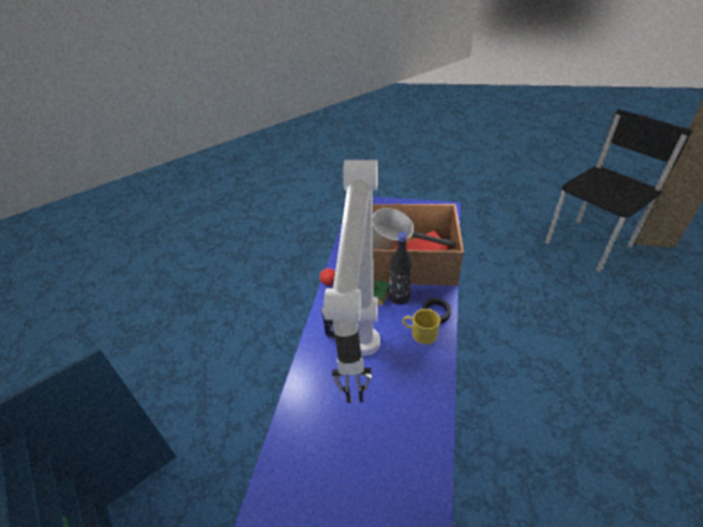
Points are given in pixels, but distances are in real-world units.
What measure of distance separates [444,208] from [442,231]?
0.122 m

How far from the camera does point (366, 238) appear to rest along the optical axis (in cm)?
117.9

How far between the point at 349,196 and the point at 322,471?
2.425 ft

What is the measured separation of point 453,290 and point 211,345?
1566 millimetres

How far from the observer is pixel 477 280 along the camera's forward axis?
9.333 feet

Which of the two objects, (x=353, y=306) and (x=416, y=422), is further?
(x=416, y=422)

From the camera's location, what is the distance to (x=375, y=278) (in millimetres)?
1666

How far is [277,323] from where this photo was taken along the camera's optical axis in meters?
2.646

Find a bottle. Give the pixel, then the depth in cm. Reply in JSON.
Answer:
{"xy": [400, 272], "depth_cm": 148.5}

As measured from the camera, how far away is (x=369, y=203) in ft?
3.698

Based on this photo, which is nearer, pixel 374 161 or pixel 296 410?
pixel 374 161

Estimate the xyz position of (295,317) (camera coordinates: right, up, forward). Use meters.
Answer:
(-0.349, -0.335, 2.677)

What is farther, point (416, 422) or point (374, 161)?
point (416, 422)

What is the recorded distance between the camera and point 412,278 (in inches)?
64.94

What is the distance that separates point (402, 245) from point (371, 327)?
0.947 ft

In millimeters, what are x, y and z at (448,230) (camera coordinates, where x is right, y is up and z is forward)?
(416, 140, 1846)

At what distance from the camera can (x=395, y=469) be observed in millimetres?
1158

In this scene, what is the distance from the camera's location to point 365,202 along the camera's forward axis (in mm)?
1072

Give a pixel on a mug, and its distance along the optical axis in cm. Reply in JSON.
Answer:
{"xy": [423, 321], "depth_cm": 150.5}

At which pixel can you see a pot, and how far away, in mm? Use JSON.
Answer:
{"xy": [395, 224], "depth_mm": 1773}
